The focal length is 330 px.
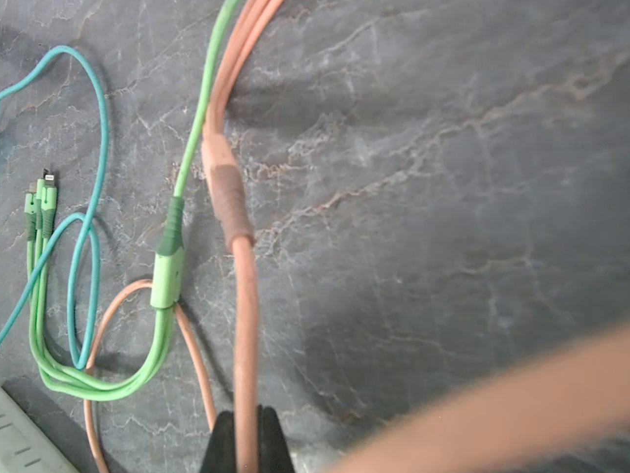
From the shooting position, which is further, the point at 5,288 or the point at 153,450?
the point at 5,288

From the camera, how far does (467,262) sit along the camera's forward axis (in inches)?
3.69

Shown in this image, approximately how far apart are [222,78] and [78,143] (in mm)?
120

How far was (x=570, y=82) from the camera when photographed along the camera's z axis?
0.290 feet

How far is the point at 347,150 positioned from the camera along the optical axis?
108 mm

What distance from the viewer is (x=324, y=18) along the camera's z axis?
0.376 feet

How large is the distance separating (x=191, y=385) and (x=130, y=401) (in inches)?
1.74

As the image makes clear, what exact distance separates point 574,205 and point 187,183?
12.3 centimetres

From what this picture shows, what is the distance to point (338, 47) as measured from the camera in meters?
0.11

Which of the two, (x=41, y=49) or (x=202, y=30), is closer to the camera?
(x=202, y=30)

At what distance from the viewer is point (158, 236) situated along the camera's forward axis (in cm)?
14.2

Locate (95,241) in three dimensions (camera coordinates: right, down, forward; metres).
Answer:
(-0.116, 0.003, 0.154)

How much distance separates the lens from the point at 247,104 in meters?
0.13

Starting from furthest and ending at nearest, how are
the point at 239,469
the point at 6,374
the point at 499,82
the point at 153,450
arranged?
the point at 6,374, the point at 153,450, the point at 499,82, the point at 239,469

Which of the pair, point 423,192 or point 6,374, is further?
point 6,374

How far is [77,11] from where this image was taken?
18.9cm

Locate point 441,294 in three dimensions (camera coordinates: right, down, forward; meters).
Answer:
(0.032, 0.014, 0.096)

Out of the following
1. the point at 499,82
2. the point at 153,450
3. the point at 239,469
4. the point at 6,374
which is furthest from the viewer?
the point at 6,374

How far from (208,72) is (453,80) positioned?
3.44 inches

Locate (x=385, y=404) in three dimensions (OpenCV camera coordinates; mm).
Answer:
(18, 44, 99)

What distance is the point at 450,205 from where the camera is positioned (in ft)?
0.32

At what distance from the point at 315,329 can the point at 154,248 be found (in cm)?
8.5

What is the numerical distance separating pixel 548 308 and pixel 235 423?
0.07 metres
